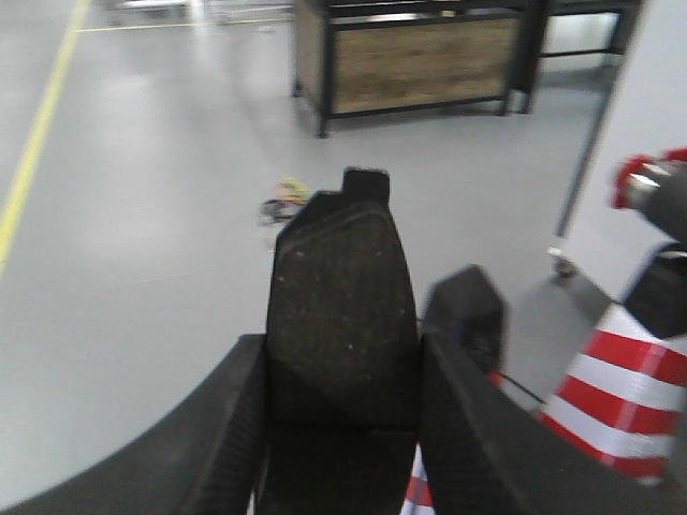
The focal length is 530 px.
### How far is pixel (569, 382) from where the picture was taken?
3.4 feet

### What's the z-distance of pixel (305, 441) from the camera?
0.4 feet

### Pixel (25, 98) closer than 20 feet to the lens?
yes

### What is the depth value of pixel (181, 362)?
4.8 feet

